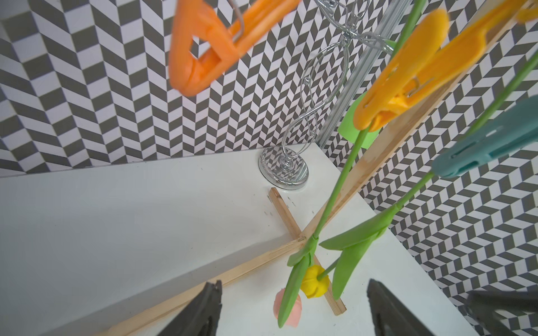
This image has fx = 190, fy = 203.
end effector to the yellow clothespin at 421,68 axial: 3.0 centimetres
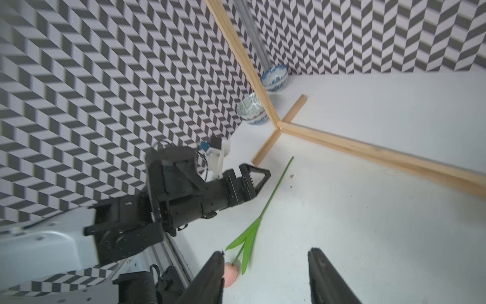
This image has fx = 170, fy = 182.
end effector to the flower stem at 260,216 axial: 24.1 centimetres
